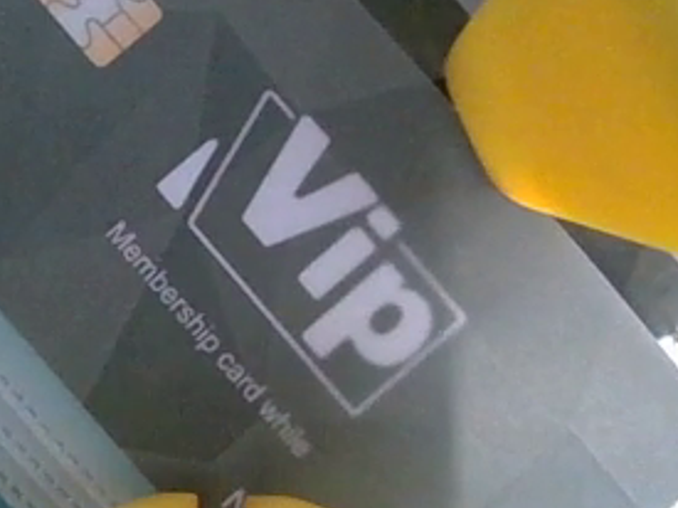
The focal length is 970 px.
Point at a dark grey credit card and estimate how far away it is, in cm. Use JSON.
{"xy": [168, 122], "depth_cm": 9.4}
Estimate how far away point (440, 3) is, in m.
0.097
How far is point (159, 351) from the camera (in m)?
0.094
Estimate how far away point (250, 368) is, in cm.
9.4
